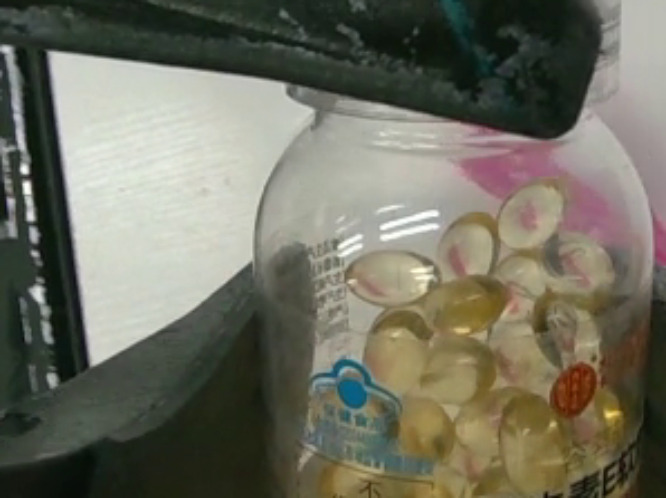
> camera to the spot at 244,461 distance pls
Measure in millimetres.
108 mm
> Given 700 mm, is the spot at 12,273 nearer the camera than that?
yes
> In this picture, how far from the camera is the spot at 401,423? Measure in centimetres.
9.6 cm
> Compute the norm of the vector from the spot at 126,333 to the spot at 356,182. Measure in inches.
11.6 in
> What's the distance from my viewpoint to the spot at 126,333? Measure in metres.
0.378 m
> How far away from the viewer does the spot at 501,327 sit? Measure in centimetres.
9.3 cm
